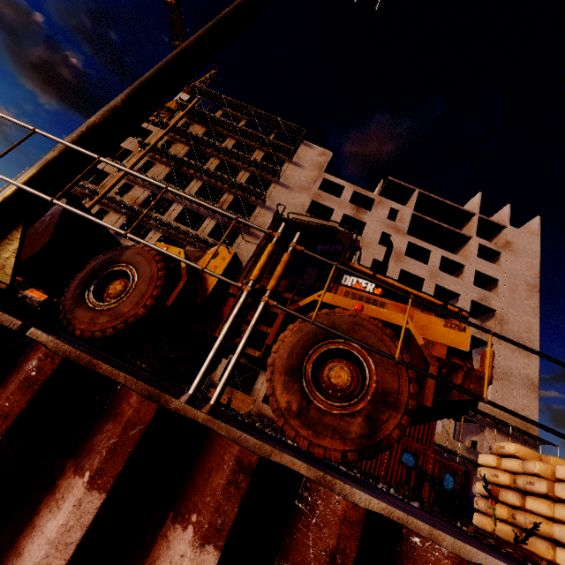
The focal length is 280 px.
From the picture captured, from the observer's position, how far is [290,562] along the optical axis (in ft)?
3.85

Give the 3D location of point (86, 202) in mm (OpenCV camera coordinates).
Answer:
(-20142, -8193, 28969)

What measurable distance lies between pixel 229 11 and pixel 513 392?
113ft

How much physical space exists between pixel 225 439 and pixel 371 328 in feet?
9.60

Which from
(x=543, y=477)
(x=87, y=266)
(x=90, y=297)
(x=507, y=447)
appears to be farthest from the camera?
(x=87, y=266)

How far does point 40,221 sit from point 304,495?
24.8 feet

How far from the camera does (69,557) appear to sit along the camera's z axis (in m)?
1.03

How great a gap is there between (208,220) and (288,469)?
30789mm

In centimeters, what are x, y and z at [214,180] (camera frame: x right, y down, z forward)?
(-770, -1163, 3222)

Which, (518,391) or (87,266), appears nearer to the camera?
(87,266)

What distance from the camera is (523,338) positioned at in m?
28.8

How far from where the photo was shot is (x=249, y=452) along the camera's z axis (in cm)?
124

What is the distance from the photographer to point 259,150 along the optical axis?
116 ft

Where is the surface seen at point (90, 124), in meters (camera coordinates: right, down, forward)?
(-1.96, -1.61, 2.88)

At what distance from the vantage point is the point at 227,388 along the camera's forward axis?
76.7ft

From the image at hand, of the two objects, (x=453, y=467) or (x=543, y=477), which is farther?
(x=453, y=467)

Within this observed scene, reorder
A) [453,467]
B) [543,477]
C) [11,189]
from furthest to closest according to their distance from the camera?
[453,467]
[543,477]
[11,189]

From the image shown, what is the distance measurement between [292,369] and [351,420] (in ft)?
3.01

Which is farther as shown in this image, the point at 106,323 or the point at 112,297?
the point at 112,297

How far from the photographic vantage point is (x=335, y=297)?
4379mm

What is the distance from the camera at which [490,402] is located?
6.04 feet

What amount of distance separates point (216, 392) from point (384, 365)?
8.35ft

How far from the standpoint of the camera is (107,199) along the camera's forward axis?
2884 centimetres
